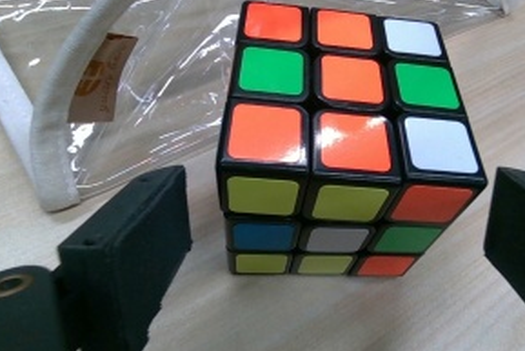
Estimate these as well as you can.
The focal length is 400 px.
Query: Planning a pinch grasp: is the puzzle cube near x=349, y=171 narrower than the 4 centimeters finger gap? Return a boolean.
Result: false
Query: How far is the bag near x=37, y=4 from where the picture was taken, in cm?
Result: About 17.9 centimeters from the camera.
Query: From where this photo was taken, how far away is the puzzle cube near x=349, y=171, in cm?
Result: Approximately 8.1 centimeters.
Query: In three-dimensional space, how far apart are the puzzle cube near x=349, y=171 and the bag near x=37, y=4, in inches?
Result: 7.1 inches or so.
